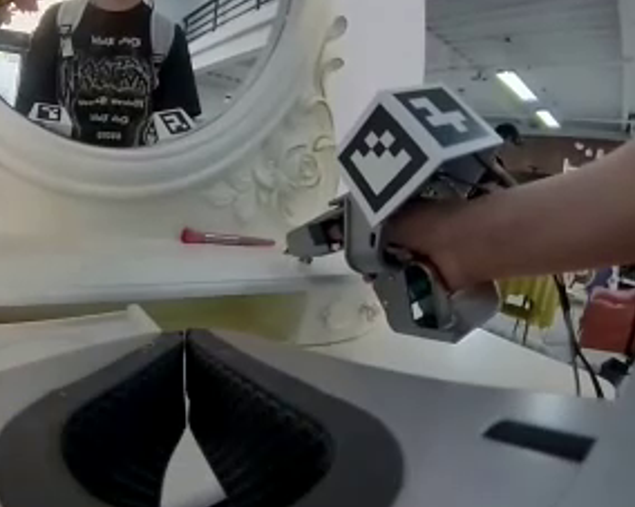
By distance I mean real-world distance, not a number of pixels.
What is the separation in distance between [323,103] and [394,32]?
0.285 meters

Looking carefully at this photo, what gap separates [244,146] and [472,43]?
4.287 metres

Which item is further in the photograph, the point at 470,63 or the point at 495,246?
the point at 470,63

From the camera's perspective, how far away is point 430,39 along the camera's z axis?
135.40 inches

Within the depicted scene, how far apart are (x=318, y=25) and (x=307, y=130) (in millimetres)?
144

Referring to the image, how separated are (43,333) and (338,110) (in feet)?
1.515

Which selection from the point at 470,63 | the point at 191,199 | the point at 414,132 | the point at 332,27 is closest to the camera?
the point at 414,132

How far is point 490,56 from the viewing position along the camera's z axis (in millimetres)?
3836

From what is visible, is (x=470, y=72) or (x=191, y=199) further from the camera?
(x=470, y=72)

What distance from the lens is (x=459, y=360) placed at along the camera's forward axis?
0.457 meters

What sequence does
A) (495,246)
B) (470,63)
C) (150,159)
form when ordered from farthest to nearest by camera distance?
(470,63) > (150,159) > (495,246)

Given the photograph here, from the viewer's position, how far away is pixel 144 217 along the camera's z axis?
32.0 centimetres

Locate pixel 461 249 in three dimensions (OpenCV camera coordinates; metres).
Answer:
(0.096, -0.001, 0.238)

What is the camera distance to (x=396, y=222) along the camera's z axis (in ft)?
0.784

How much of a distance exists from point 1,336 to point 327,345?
33.1 cm

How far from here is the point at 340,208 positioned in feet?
0.891

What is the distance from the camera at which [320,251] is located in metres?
0.308

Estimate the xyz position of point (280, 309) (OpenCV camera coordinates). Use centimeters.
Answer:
(-3.9, 6.3, 39.1)

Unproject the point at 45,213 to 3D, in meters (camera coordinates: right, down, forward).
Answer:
(-0.250, -0.028, 0.246)

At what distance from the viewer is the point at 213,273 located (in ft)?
0.981

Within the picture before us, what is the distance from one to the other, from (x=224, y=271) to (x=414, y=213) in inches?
6.72

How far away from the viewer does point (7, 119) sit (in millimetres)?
187

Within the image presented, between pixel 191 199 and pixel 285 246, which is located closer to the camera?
pixel 191 199
